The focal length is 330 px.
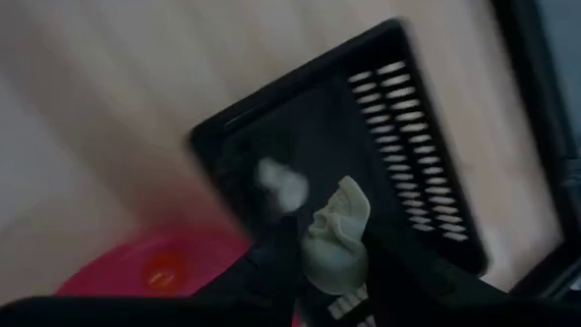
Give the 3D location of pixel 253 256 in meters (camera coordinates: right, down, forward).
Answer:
(-0.008, 0.021, 0.076)

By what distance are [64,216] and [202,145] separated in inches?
3.73

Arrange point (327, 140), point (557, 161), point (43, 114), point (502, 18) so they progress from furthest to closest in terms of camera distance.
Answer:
point (557, 161)
point (502, 18)
point (327, 140)
point (43, 114)

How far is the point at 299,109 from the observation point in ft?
0.645

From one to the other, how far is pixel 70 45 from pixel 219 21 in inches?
2.83

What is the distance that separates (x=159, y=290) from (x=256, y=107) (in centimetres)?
11.4

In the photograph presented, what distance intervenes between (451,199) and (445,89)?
8.6 cm

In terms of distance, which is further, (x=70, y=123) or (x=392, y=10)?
(x=392, y=10)

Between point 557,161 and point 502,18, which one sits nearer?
point 502,18

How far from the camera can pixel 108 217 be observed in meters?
0.173

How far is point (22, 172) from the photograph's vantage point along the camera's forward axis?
0.158m

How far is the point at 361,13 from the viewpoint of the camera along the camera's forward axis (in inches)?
8.07

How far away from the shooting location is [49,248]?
166mm

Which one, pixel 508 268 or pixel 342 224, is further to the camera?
pixel 508 268

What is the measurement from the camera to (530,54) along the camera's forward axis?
0.770ft

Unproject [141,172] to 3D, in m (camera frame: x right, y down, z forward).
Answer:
(-0.078, 0.005, 0.176)

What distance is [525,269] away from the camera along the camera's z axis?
0.943ft

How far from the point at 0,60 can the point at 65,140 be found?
0.042 metres

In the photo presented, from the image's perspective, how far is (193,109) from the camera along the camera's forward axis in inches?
7.10

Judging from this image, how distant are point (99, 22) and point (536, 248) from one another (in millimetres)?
364

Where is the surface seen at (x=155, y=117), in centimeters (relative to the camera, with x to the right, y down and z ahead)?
(-7.0, -2.4, 17.5)

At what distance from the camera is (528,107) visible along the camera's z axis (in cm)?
25.7

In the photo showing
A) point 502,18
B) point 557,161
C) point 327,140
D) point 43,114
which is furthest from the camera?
point 557,161
